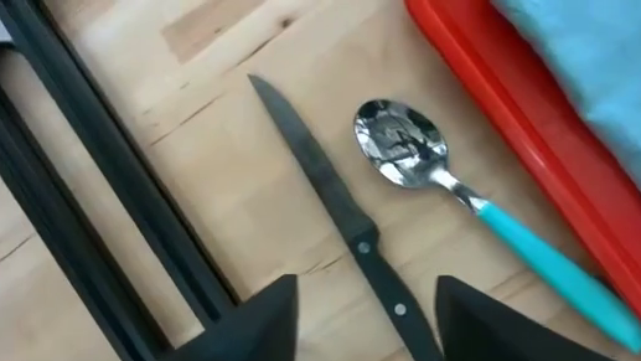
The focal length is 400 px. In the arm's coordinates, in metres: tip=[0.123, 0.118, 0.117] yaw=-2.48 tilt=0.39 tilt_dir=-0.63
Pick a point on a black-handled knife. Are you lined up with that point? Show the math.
Black-handled knife: at (351, 236)
Spot straight below the gripper: (378, 265)
Error right in the picture ≈ -0.016 m
Error up in the picture ≈ 0.016 m
Picture right, in the arm's axes = (cos(yaw), sin(yaw)) = (cos(-2.48), sin(-2.48)) = (-0.789, -0.614)
Picture up, in the arm's axes = (-sin(yaw), cos(yaw)) = (0.614, -0.789)
Move = error right × picture right + error up × picture up = -0.016 × (-0.789, -0.614) + 0.016 × (0.614, -0.789) = (0.022, -0.003) m
Target = tip + move = (0.123, 0.118) + (0.022, -0.003) = (0.145, 0.115) m
Distance to move = √(0.022² + (-0.003)²) = 0.022 m
Lined up (within 0.02 m)? 0.022 ≥ 0.02, so no
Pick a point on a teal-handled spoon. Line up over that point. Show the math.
Teal-handled spoon: at (483, 210)
Spot straight below the gripper: (378, 265)
Error right in the picture ≈ 0.056 m
Error up in the picture ≈ 0.030 m
Picture right, in the arm's axes = (cos(yaw), sin(yaw)) = (cos(-2.48), sin(-2.48)) = (-0.789, -0.614)
Picture up, in the arm's axes = (-sin(yaw), cos(yaw)) = (0.614, -0.789)
Move = error right × picture right + error up × picture up = 0.056 × (-0.789, -0.614) + 0.030 × (0.614, -0.789) = (-0.026, -0.058) m
Target = tip + move = (0.123, 0.118) + (-0.026, -0.058) = (0.097, 0.060) m
Distance to move = √((-0.026)² + (-0.058)²) = 0.064 m
Lined up already (within 0.02 m)? 0.064 ≥ 0.02, so no
